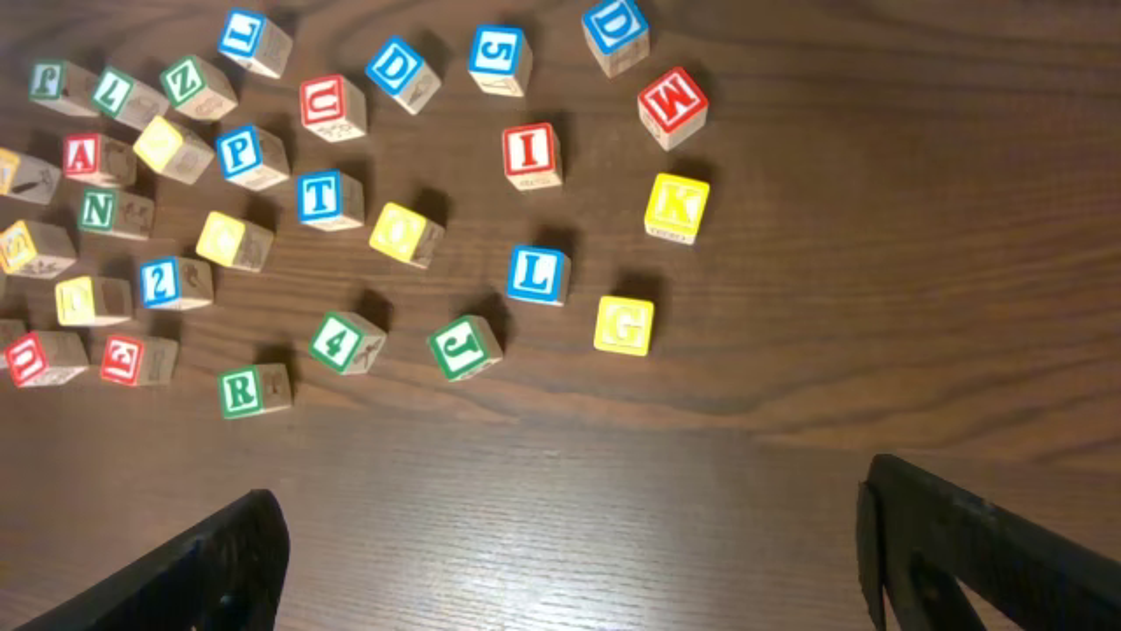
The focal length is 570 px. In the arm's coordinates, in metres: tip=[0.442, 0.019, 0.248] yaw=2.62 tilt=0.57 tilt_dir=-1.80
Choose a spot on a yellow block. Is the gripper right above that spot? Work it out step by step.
Yellow block: at (624, 323)
Where the gripper would land: (631, 418)
Gap right in the picture ≈ -0.001 m
Gap up in the picture ≈ 0.055 m
Picture right, in the arm's axes = (cos(yaw), sin(yaw)) = (cos(2.62), sin(2.62)) = (-0.867, 0.498)
Picture up, in the arm's axes = (-sin(yaw), cos(yaw)) = (-0.498, -0.867)
Move = gap right × picture right + gap up × picture up = -0.001 × (-0.867, 0.498) + 0.055 × (-0.498, -0.867) = (-0.027, -0.048) m
Goal = tip + move = (0.442, 0.019) + (-0.027, -0.048) = (0.415, -0.029) m
Distance to move = √((-0.027)² + (-0.048)²) = 0.055 m
Lined up (within 0.02 m)? 0.055 ≥ 0.02, so no
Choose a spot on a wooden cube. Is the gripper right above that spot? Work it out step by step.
Wooden cube: at (347, 340)
Where the gripper would land: (631, 418)
Gap right in the picture ≈ -0.171 m
Gap up in the picture ≈ 0.046 m
Picture right, in the arm's axes = (cos(yaw), sin(yaw)) = (cos(2.62), sin(2.62)) = (-0.867, 0.498)
Picture up, in the arm's axes = (-sin(yaw), cos(yaw)) = (-0.498, -0.867)
Move = gap right × picture right + gap up × picture up = -0.171 × (-0.867, 0.498) + 0.046 × (-0.498, -0.867) = (0.125, -0.125) m
Goal = tip + move = (0.442, 0.019) + (0.125, -0.125) = (0.567, -0.106) m
Distance to move = √(0.125² + (-0.125)²) = 0.177 m
Lined up (within 0.02 m)? 0.177 ≥ 0.02, so no
